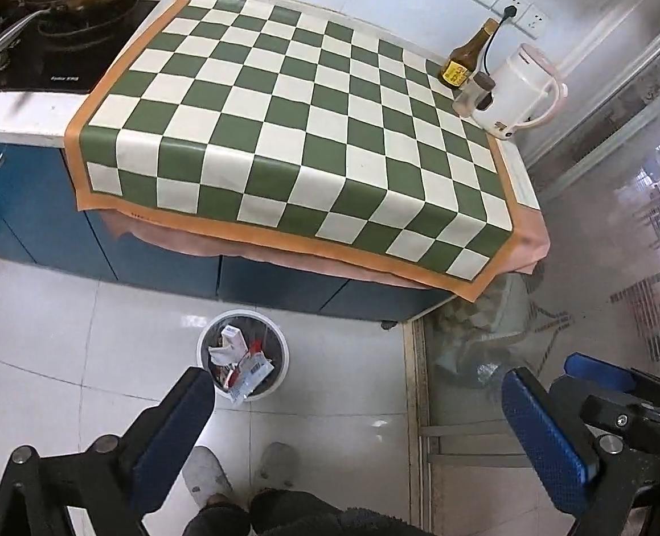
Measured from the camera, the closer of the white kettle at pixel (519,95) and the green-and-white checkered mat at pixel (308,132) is the green-and-white checkered mat.
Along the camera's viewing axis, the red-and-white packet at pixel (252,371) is 832 mm out.
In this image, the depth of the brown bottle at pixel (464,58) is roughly 761 mm.
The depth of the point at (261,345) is 1029 mm.
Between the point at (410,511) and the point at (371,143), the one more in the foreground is the point at (371,143).
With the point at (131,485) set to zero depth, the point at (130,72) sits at 435 mm.
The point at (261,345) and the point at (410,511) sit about 883 mm from each other.
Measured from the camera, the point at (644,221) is 560 mm away.
